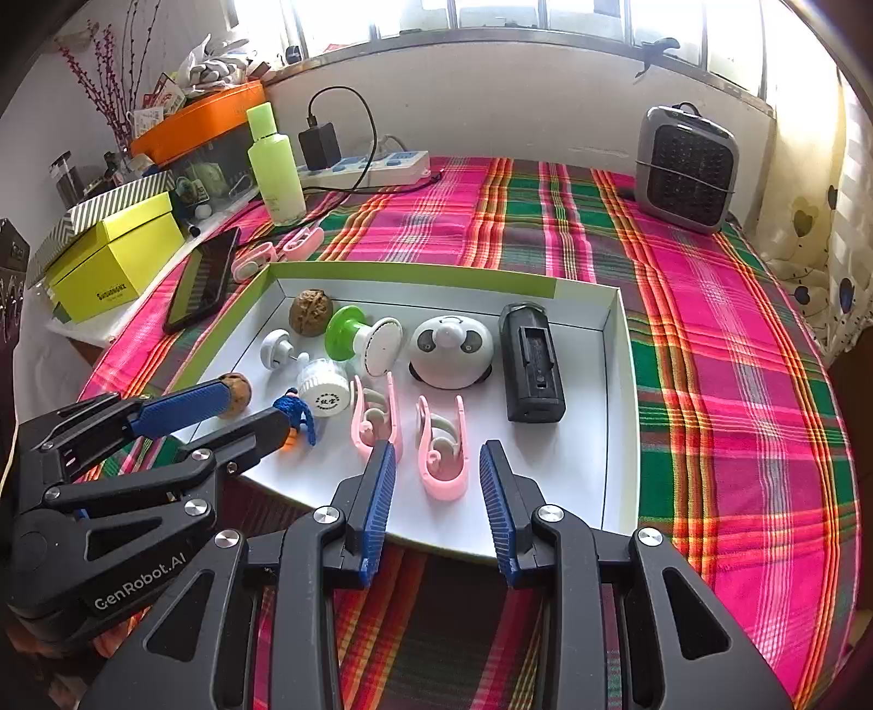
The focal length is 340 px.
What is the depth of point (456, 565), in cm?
12.2
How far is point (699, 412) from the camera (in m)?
0.146
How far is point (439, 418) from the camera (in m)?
0.152
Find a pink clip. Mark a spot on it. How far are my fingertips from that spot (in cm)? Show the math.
Where the fingertips would meet: at (437, 458), depth ≈ 12.9 cm
Pink clip: at (443, 459), depth ≈ 14.1 cm
Ahead = object depth - fingertip depth = 14.1 - 12.9 = 1.2 cm
Right of the fingertips ≈ 0.3 cm
Down from the fingertips ≈ 0.4 cm
Straight-line distance = √(ahead² + right² + down²) = √(1.2² + 0.3² + 0.4²) = 1.3 cm
